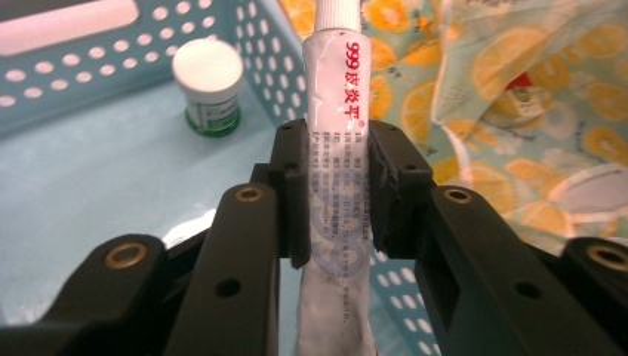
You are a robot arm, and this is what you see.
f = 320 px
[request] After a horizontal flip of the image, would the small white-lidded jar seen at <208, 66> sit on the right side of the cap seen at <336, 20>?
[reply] yes
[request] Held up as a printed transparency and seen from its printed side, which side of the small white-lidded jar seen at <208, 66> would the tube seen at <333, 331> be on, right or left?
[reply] right
